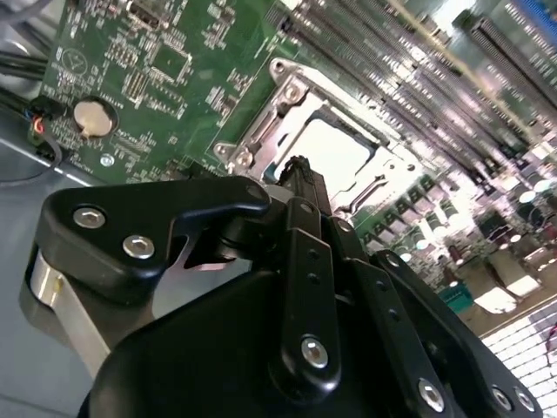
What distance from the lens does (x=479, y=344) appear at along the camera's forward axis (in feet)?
0.311

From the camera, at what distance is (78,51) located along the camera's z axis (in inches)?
6.69

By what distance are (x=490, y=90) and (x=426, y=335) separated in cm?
13.7

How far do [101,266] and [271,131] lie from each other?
131 millimetres

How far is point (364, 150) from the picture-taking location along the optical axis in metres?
0.186

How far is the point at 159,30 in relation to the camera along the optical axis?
0.536ft

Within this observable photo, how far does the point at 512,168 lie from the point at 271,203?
0.141m

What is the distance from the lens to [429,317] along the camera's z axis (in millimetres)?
101

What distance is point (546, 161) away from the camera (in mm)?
197

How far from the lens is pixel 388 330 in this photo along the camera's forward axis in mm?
78

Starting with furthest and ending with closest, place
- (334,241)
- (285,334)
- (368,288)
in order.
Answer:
1. (334,241)
2. (368,288)
3. (285,334)

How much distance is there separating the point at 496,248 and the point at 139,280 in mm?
244

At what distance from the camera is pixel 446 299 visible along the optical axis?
10.25 inches

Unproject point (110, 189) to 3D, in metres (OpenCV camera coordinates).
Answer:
(-0.042, -0.004, 0.086)

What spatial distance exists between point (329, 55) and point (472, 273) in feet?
0.583

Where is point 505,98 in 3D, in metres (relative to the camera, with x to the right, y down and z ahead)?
(0.117, -0.055, 0.176)

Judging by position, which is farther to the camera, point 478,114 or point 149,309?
point 478,114

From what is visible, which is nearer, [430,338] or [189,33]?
[430,338]

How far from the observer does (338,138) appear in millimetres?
183

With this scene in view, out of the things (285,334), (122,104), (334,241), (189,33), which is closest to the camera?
(285,334)

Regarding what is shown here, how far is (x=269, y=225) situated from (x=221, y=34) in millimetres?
104

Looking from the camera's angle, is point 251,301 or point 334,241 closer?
point 251,301

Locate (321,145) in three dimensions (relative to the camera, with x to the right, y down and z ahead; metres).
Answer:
(0.024, -0.032, 0.186)
